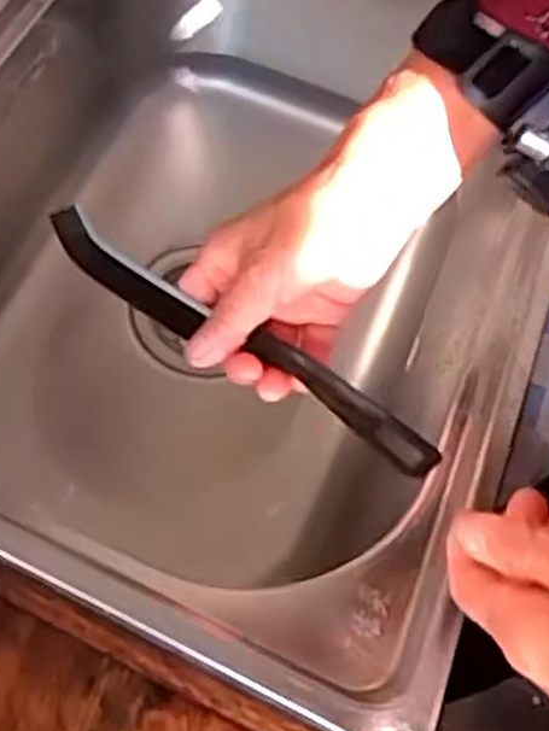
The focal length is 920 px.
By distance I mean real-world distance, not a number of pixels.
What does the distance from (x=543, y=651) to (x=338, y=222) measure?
18.5 cm

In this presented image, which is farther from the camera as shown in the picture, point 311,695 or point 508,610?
point 311,695

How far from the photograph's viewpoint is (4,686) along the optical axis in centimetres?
38.7

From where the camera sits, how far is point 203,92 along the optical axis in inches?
29.58

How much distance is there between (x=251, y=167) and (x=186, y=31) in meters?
0.129

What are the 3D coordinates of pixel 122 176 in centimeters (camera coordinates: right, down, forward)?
(-12.3, -15.3, 72.4)

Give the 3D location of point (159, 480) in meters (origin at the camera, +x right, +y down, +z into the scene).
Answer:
(-0.081, 0.078, 0.648)

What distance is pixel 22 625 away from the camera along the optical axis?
1.307 ft

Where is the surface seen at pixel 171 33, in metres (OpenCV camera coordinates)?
(-0.085, -0.278, 0.740)

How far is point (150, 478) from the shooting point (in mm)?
647

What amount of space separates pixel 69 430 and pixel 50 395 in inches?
1.08

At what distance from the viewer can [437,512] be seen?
46.3cm

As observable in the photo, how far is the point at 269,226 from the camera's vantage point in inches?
16.45

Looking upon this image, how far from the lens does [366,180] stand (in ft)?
1.320

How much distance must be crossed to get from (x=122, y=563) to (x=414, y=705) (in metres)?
0.135

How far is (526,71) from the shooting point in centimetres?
37.2

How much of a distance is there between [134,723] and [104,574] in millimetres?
61

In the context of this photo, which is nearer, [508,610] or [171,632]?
[508,610]

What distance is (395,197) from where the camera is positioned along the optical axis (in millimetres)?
409

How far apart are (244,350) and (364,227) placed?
81 millimetres
